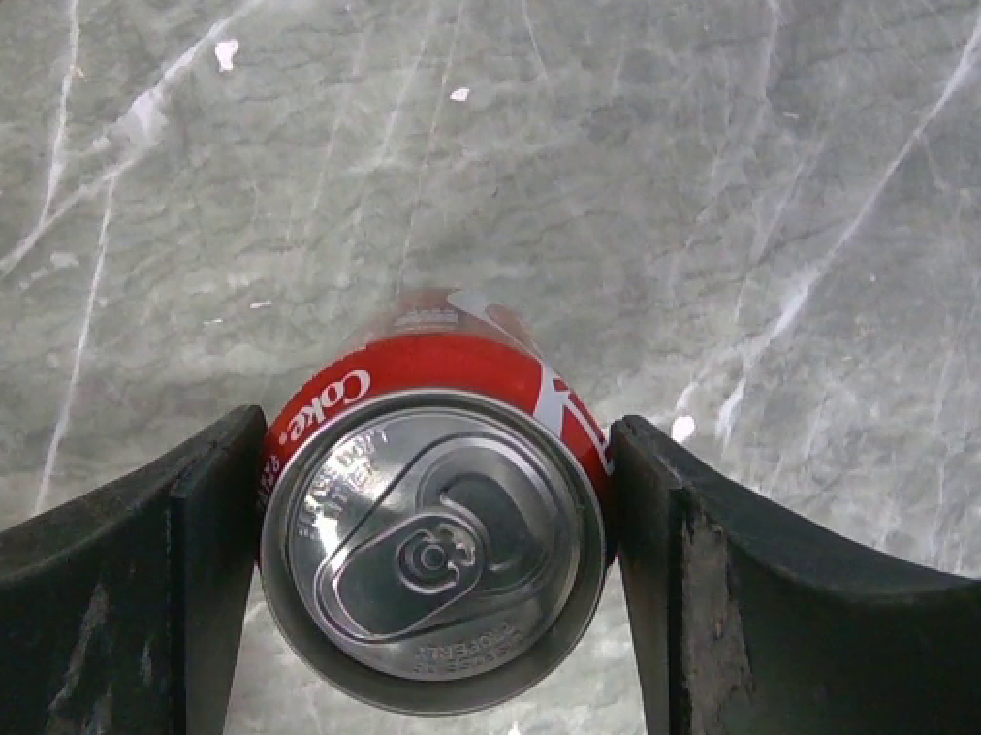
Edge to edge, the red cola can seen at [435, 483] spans 6 centimeters.
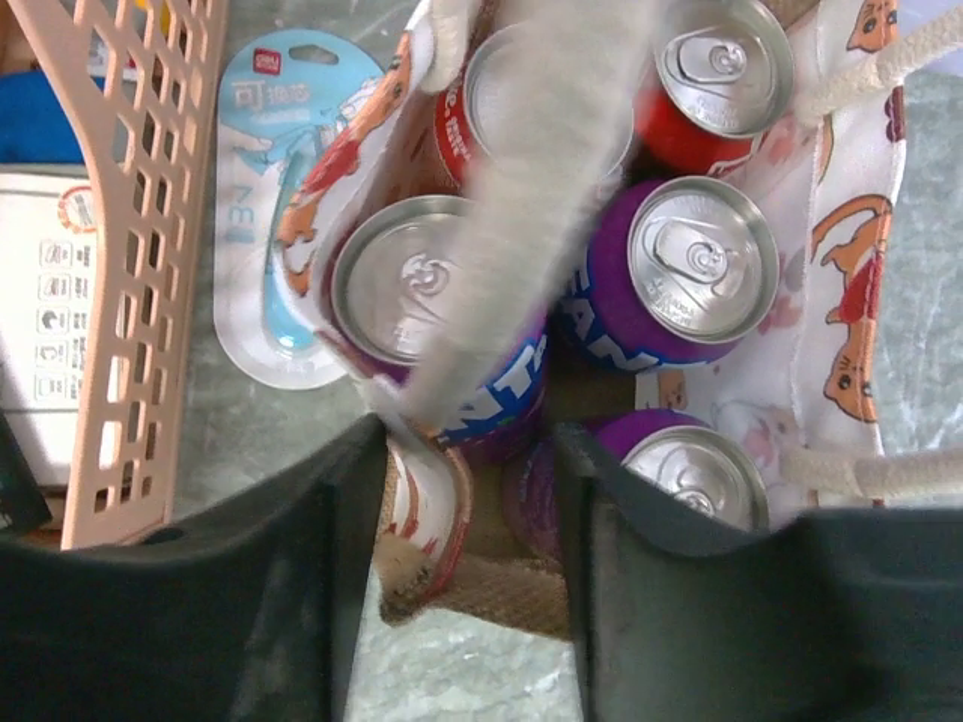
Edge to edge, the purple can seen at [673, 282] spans 6 centimeters.
